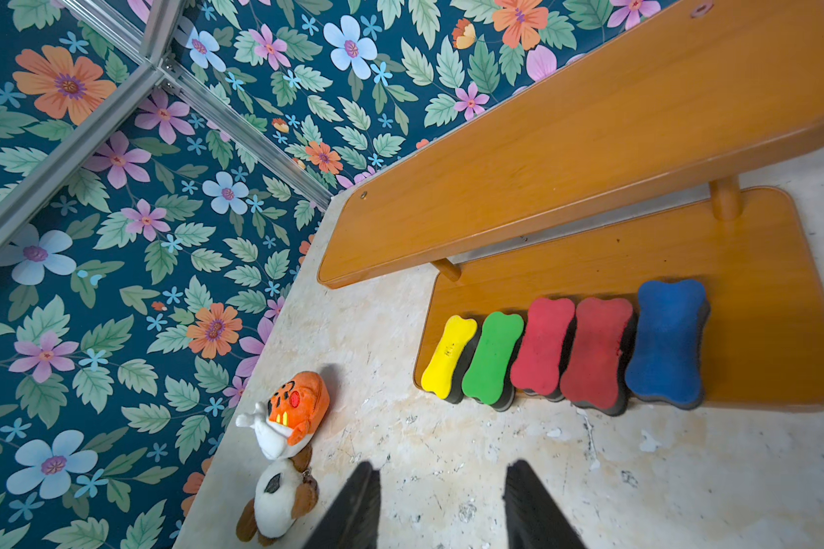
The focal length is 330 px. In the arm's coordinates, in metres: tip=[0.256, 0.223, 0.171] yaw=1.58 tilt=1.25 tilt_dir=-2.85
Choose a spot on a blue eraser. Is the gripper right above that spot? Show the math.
Blue eraser: at (662, 375)
Where the gripper would land: (612, 532)
Offset right in the picture ≈ 0.056 m
Offset up in the picture ≈ 0.064 m
Picture right, in the arm's axes = (cos(yaw), sin(yaw)) = (cos(1.58), sin(1.58)) = (-0.009, 1.000)
Picture up, in the arm's axes = (-sin(yaw), cos(yaw)) = (-1.000, -0.009)
Move = offset right · picture right + offset up · picture up = 0.056 · (-0.009, 1.000) + 0.064 · (-1.000, -0.009) = (-0.065, 0.055) m
New position = tip + move = (0.256, 0.223) + (-0.065, 0.055) = (0.191, 0.278) m
Length of the move = √((-0.065)² + 0.055²) = 0.085 m
Lined up (within 0.02 m)? 0.085 ≥ 0.02, so no
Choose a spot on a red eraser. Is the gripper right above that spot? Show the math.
Red eraser: at (533, 373)
Where the gripper would land: (612, 532)
Offset right in the picture ≈ -0.017 m
Offset up in the picture ≈ 0.087 m
Picture right, in the arm's axes = (cos(yaw), sin(yaw)) = (cos(1.58), sin(1.58)) = (-0.009, 1.000)
Picture up, in the arm's axes = (-sin(yaw), cos(yaw)) = (-1.000, -0.009)
Move = offset right · picture right + offset up · picture up = -0.017 · (-0.009, 1.000) + 0.087 · (-1.000, -0.009) = (-0.087, -0.018) m
New position = tip + move = (0.256, 0.223) + (-0.087, -0.018) = (0.169, 0.205) m
Length of the move = √((-0.087)² + (-0.018)²) = 0.089 m
Lined up (within 0.02 m)? 0.089 ≥ 0.02, so no
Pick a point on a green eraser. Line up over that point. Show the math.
Green eraser: at (484, 379)
Where the gripper would land: (612, 532)
Offset right in the picture ≈ -0.057 m
Offset up in the picture ≈ 0.095 m
Picture right, in the arm's axes = (cos(yaw), sin(yaw)) = (cos(1.58), sin(1.58)) = (-0.009, 1.000)
Picture up, in the arm's axes = (-sin(yaw), cos(yaw)) = (-1.000, -0.009)
Move = offset right · picture right + offset up · picture up = -0.057 · (-0.009, 1.000) + 0.095 · (-1.000, -0.009) = (-0.094, -0.058) m
New position = tip + move = (0.256, 0.223) + (-0.094, -0.058) = (0.162, 0.165) m
Length of the move = √((-0.094)² + (-0.058)²) = 0.110 m
Lined up before the move (within 0.02 m)? 0.110 ≥ 0.02, so no
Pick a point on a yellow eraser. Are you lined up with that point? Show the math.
Yellow eraser: at (461, 328)
Where the gripper would land: (612, 532)
Offset right in the picture ≈ -0.076 m
Offset up in the picture ≈ 0.147 m
Picture right, in the arm's axes = (cos(yaw), sin(yaw)) = (cos(1.58), sin(1.58)) = (-0.009, 1.000)
Picture up, in the arm's axes = (-sin(yaw), cos(yaw)) = (-1.000, -0.009)
Move = offset right · picture right + offset up · picture up = -0.076 · (-0.009, 1.000) + 0.147 · (-1.000, -0.009) = (-0.146, -0.077) m
New position = tip + move = (0.256, 0.223) + (-0.146, -0.077) = (0.110, 0.146) m
Length of the move = √((-0.146)² + (-0.077)²) = 0.165 m
Lined up (within 0.02 m)? 0.165 ≥ 0.02, so no
